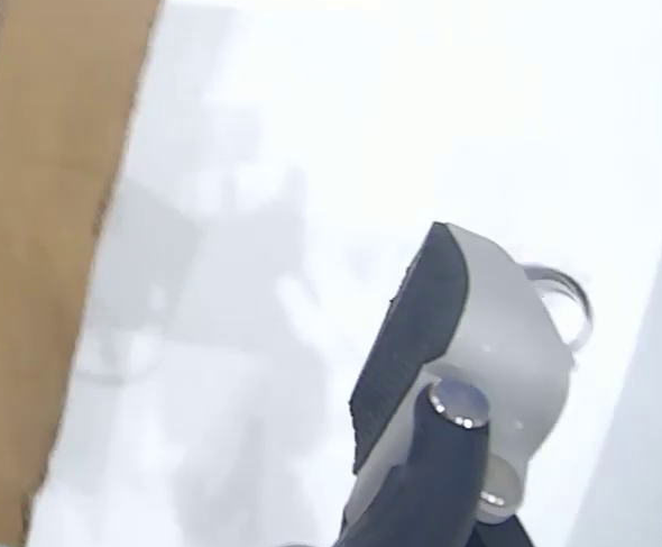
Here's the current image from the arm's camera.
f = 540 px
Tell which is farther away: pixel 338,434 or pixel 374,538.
pixel 338,434
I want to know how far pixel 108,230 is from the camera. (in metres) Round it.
0.36 metres
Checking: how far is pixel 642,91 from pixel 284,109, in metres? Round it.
0.22 metres
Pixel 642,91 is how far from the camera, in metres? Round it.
0.38 metres
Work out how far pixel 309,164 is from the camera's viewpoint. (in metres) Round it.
0.36 metres
